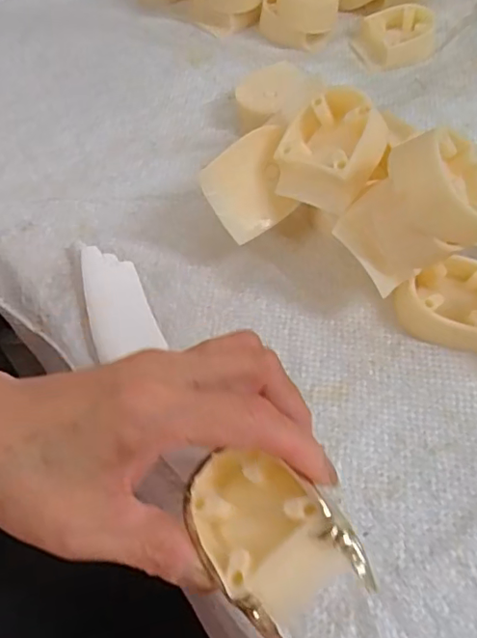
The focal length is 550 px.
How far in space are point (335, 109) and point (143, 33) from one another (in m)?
0.24

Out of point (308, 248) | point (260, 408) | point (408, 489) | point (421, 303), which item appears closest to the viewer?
point (260, 408)

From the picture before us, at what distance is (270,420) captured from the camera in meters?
0.20

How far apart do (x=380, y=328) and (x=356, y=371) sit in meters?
0.03

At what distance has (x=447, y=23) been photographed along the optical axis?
1.420 feet

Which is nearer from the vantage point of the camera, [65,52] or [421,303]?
[421,303]

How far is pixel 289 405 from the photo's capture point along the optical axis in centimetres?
21.0

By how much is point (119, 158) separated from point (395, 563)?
0.29m

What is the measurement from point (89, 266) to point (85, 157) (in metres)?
0.10

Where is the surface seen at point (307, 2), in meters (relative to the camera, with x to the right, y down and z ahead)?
(0.054, -0.246, 0.409)

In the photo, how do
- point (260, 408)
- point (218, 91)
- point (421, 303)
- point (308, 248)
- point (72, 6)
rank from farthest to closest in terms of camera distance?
point (72, 6)
point (218, 91)
point (308, 248)
point (421, 303)
point (260, 408)

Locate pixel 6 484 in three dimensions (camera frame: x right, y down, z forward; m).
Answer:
(-0.077, 0.054, 0.192)

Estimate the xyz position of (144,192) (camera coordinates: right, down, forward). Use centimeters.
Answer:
(-6.0, -8.2, 35.2)

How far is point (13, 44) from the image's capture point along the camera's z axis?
0.43 metres

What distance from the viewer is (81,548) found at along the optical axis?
0.630 ft

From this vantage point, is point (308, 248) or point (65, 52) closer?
point (308, 248)

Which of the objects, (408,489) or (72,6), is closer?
(408,489)

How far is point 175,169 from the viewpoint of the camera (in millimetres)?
359

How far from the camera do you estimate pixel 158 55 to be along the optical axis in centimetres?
42.9

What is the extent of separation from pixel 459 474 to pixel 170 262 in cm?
19.4

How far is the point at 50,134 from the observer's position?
0.39 metres

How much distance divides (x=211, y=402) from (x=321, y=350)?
0.11 meters

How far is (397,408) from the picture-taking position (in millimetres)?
274
